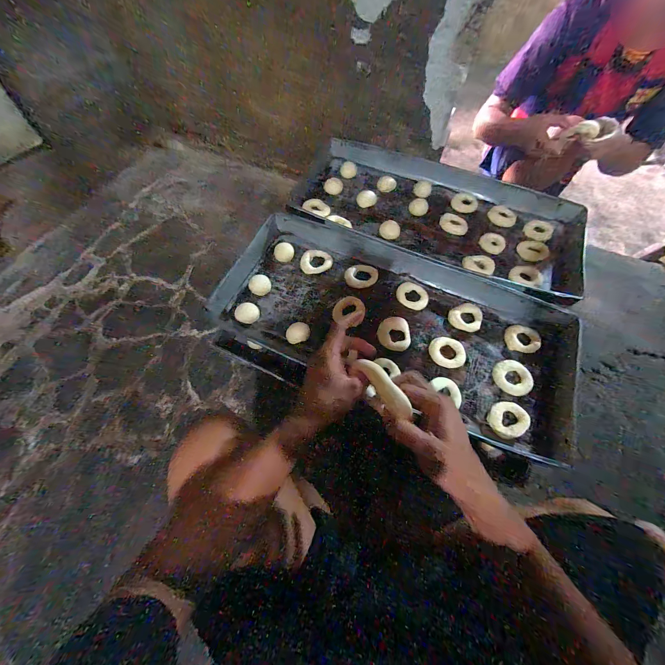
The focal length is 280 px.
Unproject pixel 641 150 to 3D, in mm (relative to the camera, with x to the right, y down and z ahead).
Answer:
(915, -540, 838)

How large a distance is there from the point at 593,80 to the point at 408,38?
0.545 meters

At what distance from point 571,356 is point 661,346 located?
745mm

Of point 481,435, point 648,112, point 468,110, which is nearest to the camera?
point 481,435

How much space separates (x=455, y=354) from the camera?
2.177 feet

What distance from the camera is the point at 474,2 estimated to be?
2.137ft

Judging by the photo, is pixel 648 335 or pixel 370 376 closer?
pixel 370 376

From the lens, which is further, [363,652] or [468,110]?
[468,110]

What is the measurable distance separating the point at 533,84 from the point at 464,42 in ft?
1.027

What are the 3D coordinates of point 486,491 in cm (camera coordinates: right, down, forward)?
(15.6, 16.1, 28.6)

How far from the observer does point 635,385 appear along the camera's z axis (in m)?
0.529

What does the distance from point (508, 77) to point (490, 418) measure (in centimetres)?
98.7

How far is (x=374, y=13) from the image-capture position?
0.718 m

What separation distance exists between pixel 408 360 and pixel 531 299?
1.136ft

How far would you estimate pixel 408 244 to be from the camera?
0.836 m

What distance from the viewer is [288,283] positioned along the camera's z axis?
77.0 centimetres

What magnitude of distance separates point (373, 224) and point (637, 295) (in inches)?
45.86

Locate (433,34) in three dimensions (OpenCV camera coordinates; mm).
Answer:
(257, -753, 717)

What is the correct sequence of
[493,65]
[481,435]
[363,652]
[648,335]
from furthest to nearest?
[493,65]
[648,335]
[481,435]
[363,652]

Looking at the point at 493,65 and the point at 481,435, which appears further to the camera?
the point at 493,65

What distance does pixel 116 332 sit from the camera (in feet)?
1.524

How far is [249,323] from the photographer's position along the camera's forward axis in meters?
0.700

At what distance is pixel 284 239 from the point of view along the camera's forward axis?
80.9 cm
